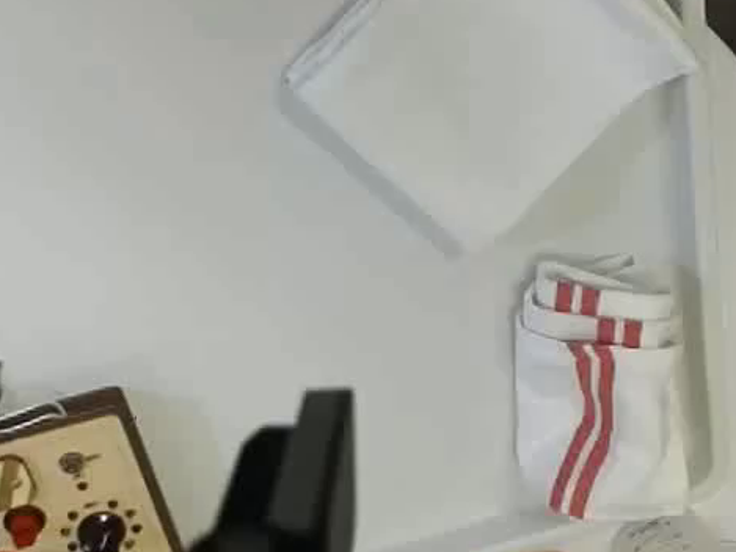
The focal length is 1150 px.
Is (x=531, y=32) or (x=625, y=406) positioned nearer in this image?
(x=531, y=32)

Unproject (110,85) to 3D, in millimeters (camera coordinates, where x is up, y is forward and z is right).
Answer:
(93, 579, -125)

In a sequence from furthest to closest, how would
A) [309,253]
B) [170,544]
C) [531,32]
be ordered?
[170,544] → [309,253] → [531,32]

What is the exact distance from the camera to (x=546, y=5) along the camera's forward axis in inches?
22.53

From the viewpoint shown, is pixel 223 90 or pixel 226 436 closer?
pixel 223 90

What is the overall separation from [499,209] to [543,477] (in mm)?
190

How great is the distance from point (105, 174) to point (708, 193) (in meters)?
0.327

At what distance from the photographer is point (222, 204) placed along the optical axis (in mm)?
617

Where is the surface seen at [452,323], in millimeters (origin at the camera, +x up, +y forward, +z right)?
(-28, 676, 50)

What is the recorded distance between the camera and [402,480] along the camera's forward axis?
2.384 feet

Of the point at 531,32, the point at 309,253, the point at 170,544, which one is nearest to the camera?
the point at 531,32

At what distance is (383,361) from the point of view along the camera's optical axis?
0.680m

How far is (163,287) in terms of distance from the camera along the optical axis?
634mm

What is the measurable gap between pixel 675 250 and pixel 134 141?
314 mm

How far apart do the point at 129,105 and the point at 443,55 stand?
0.519 feet

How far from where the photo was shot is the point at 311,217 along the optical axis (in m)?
0.628

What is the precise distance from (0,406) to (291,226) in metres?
0.191

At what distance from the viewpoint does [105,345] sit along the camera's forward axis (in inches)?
25.35

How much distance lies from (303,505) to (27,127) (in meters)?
0.492

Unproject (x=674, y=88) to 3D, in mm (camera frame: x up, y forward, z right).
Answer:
(102, 619, 167)

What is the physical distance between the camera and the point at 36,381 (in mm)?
648

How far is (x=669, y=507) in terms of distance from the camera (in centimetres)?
71.1

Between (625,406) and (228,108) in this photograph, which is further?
(625,406)
